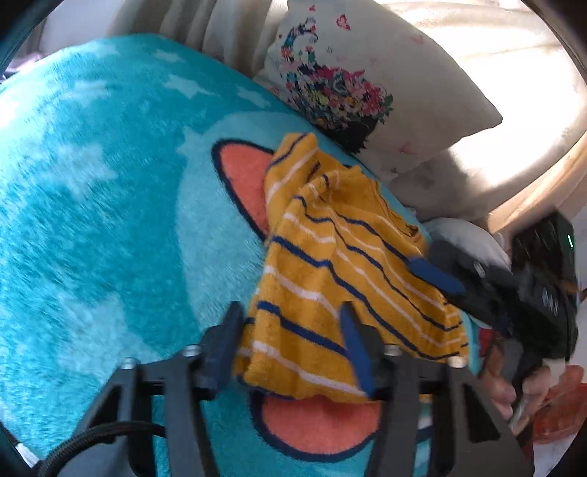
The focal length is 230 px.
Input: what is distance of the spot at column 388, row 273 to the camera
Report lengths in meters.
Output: Around 0.191 m.
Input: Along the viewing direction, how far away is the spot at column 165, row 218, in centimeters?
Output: That's 12.3 cm.
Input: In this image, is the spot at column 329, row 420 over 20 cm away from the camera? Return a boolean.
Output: false
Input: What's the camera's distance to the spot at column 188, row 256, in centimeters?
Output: 12.2 cm from the camera.
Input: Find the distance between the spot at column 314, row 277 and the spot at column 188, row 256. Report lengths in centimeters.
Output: 7.7 cm or so.
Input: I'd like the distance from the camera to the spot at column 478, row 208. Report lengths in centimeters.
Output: That's 44.2 cm.
